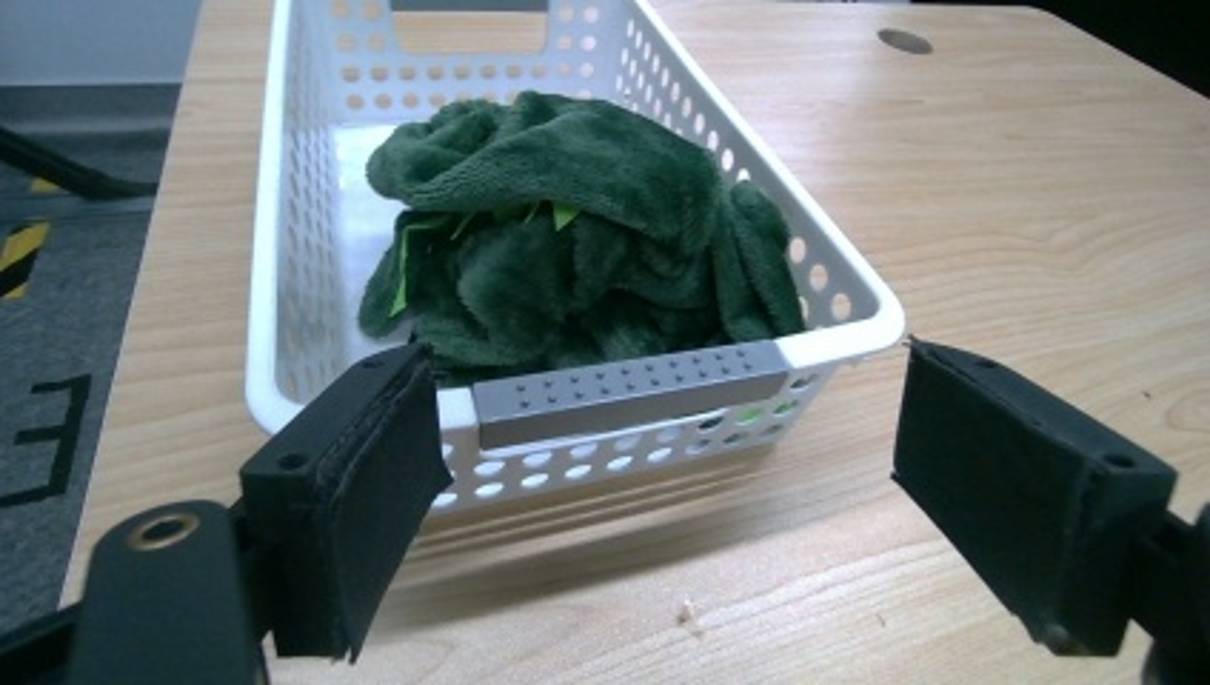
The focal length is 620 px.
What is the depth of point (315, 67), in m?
0.300
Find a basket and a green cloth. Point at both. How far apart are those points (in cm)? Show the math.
Basket: pixel (549, 432), depth ≈ 14.7 cm
Green cloth: pixel (580, 252), depth ≈ 19.2 cm
Difference across the image ≈ 4.9 cm
Depth difference = 19.2 - 14.7 = 4.5 cm
Total distance = √(difference across the image² + depth difference²) = √(4.9² + 4.5²) = 6.7 cm
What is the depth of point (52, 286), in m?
0.975
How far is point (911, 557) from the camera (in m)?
0.211
